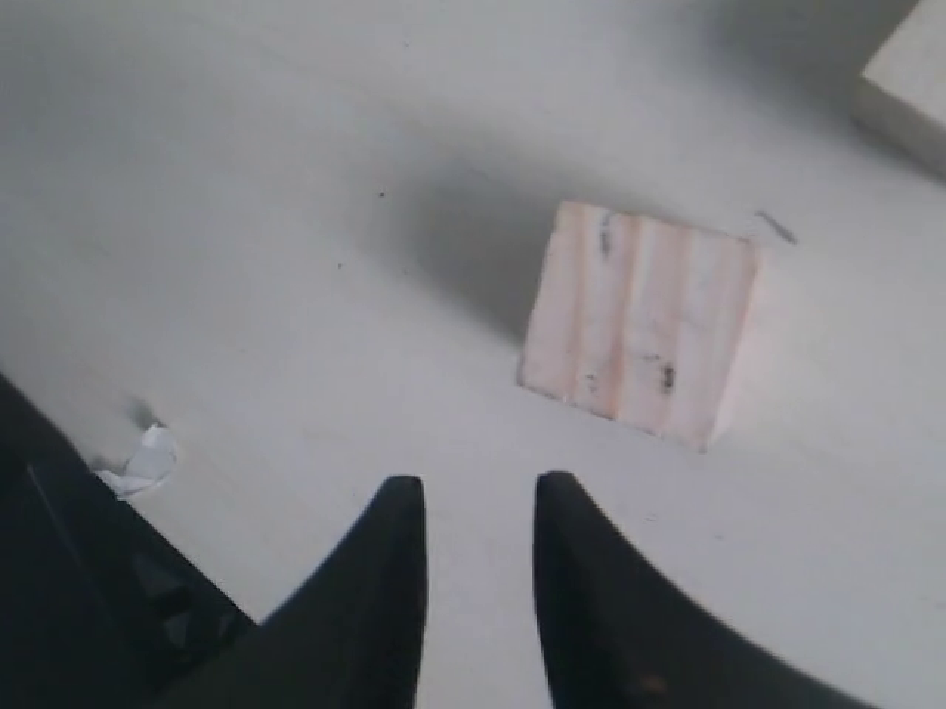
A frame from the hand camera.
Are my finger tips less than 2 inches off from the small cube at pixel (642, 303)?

No

